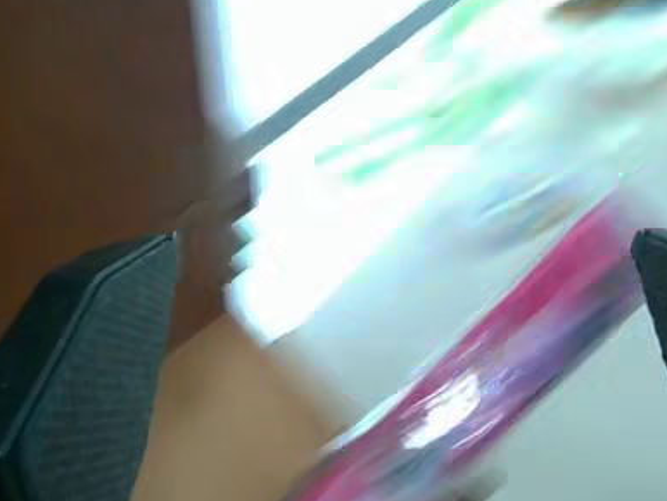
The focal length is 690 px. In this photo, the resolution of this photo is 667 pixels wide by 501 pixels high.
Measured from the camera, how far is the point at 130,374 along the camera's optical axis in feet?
0.276

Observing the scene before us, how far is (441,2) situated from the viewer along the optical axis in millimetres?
852

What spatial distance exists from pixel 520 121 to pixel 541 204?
0.698ft

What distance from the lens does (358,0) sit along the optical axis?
2.610ft

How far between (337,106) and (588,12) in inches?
12.91

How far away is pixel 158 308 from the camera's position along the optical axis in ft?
0.313

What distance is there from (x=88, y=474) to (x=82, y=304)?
0.057 feet

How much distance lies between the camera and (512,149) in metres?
0.738

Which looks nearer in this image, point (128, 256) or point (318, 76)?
point (128, 256)

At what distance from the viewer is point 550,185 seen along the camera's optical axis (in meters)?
0.620

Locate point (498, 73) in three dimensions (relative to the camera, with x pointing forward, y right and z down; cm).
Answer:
(82.4, 20.3, -21.9)

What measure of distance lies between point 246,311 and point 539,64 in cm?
59.9

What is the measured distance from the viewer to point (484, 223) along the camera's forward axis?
61.5 centimetres

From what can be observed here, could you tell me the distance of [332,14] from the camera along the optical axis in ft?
2.592

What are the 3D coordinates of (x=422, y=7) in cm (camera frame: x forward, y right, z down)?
(85.0, 11.4, -31.1)
